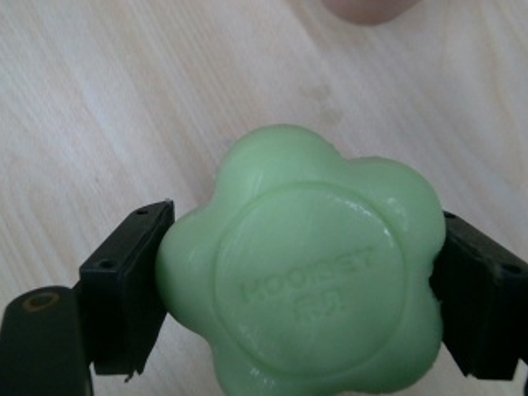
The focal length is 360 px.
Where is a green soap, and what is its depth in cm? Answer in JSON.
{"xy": [294, 263], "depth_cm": 6.9}
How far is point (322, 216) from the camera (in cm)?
6.9
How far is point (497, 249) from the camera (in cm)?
7.1
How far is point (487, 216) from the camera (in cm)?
14.2
